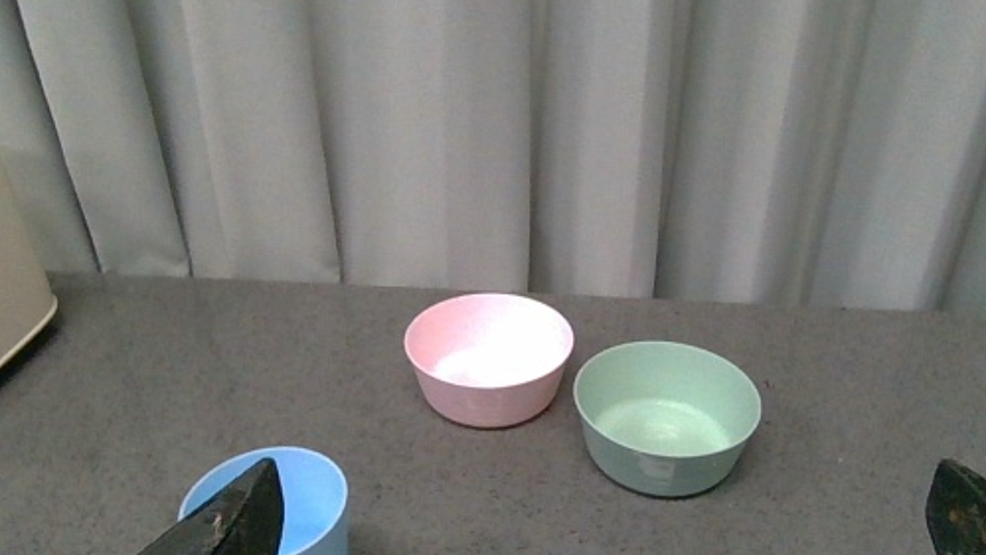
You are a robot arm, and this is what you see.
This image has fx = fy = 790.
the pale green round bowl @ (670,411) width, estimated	11.4 cm
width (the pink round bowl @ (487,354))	11.3 cm
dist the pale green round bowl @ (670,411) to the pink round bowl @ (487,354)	14.9 cm
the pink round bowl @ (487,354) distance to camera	61.1 cm
